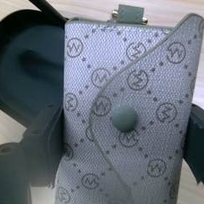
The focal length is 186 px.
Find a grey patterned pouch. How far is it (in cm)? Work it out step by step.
Position in the image: (131, 115)
Opposite edges: (63, 104), (190, 112)
Span in the image = sqrt((190 - 63)**2 + (112 - 104)**2) = 127 px
Actual span ~ 5.4 cm
Distance = focal length * actual span / span in the image = 186 * 5.4 / 127 = 7.9 cm
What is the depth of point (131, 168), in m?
0.079
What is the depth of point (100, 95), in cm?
7.5
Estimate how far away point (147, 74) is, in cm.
7.2
